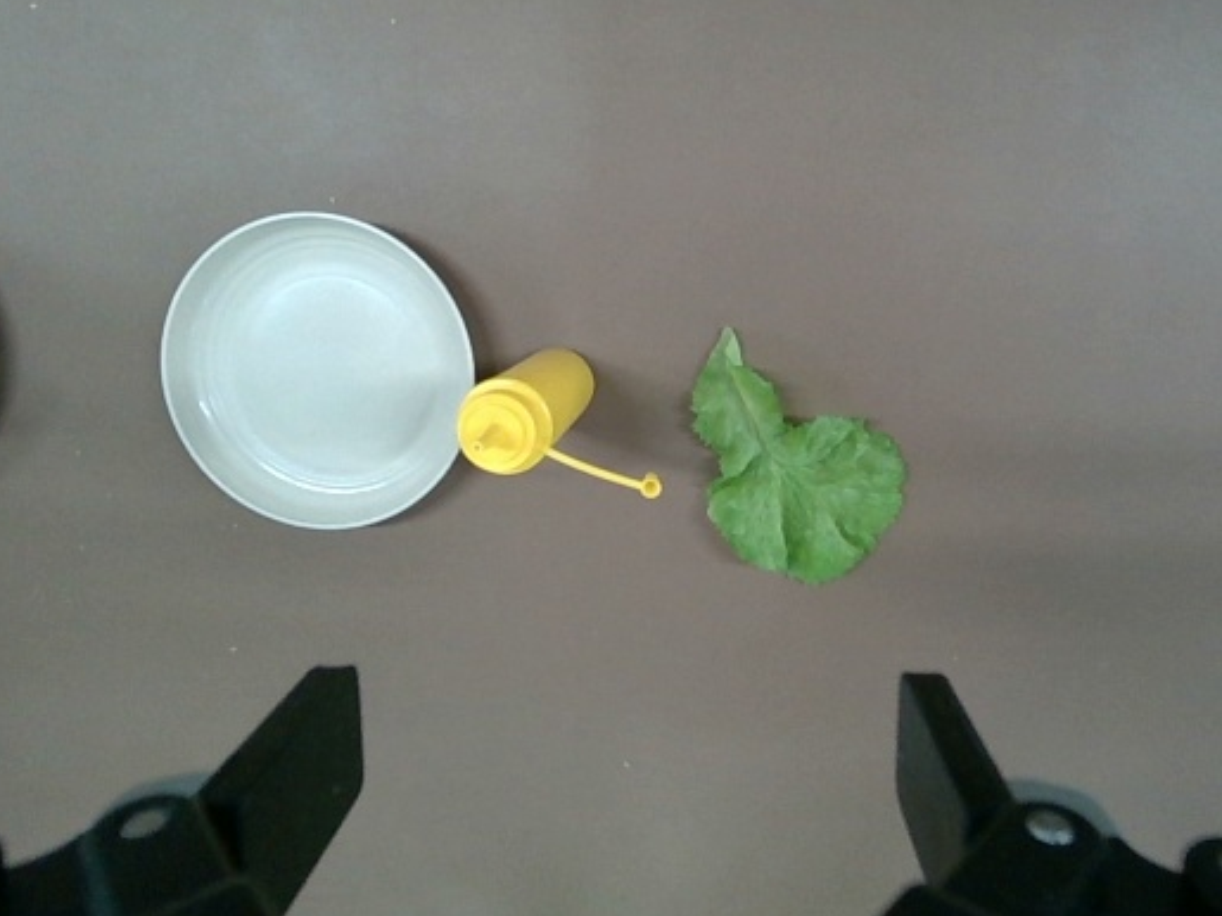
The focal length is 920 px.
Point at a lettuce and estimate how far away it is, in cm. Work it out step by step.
Pixel: (800, 478)
Opposite edges: (694, 415), (876, 539)
Apparent span = √((876 − 694)² + (539 − 415)²) = 220 px
Physical span ≈ 14.1 cm
Depth = focal length × physical span ÷ apparent span = 920 × 14.1 ÷ 220 = 59.0 cm
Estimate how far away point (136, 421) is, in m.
0.600
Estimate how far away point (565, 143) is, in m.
0.562
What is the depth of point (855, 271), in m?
0.566
